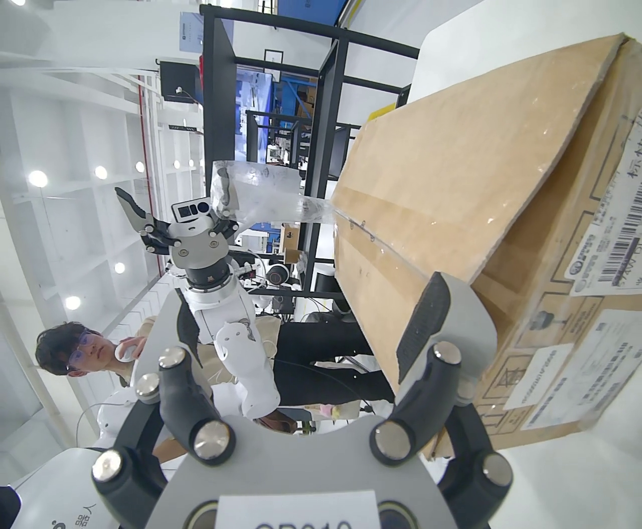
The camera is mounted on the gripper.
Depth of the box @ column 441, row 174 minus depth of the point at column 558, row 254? 53 millimeters.
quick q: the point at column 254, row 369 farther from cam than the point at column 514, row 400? Yep.
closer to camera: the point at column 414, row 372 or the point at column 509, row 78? The point at column 414, row 372.
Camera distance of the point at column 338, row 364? 950 millimeters.
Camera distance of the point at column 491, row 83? 124 millimeters.
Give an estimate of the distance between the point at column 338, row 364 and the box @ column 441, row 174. 918 millimeters.
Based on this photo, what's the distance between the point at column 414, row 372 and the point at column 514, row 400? 127 millimeters.
